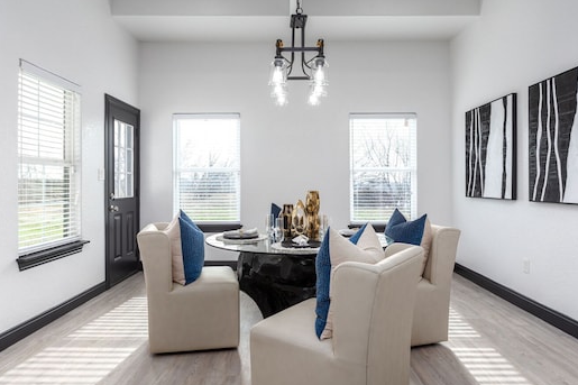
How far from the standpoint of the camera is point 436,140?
5020mm

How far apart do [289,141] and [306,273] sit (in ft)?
8.56

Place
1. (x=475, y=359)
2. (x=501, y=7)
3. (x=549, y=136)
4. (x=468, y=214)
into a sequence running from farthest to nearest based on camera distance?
(x=468, y=214) > (x=501, y=7) > (x=549, y=136) > (x=475, y=359)

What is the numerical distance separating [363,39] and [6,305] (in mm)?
4548

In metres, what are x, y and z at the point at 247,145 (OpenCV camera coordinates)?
(-0.53, -0.61, 5.01)

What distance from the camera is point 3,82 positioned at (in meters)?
2.70

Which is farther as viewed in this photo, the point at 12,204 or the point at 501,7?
the point at 501,7

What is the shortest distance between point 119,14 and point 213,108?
4.79 feet

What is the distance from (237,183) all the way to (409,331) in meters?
3.58

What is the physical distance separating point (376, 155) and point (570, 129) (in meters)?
2.45

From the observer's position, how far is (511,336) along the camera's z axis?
112 inches

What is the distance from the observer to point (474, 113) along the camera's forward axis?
4.33m

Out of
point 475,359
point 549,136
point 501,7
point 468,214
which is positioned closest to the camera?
point 475,359

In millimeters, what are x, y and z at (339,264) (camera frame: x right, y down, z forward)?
(218, 308, 1682)

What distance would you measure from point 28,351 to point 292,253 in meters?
1.93

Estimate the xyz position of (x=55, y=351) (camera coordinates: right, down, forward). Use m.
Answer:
(-1.56, 1.06, 2.66)

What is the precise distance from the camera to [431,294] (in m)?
2.62

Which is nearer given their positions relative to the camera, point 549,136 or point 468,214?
point 549,136

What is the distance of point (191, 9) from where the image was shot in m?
4.19

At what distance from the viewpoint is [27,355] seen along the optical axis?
2610 mm

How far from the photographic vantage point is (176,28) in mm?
4565

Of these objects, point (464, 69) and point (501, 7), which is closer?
point (501, 7)

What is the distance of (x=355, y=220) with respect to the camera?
16.7 ft
